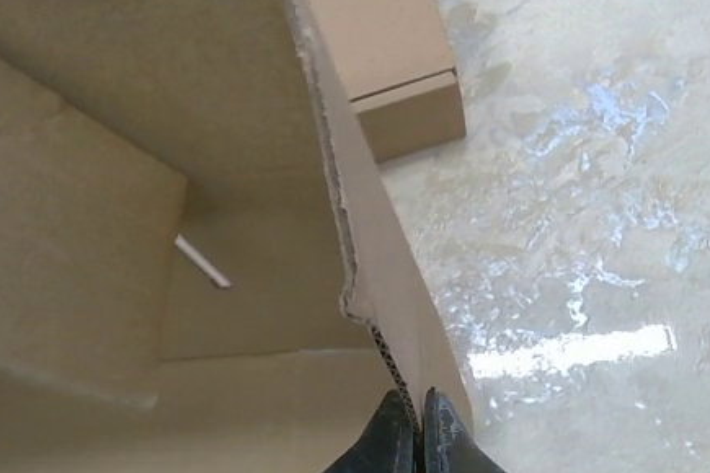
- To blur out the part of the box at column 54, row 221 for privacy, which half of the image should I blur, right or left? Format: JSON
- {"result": "left"}
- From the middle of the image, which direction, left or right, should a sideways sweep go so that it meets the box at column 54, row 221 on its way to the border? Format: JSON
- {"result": "left"}
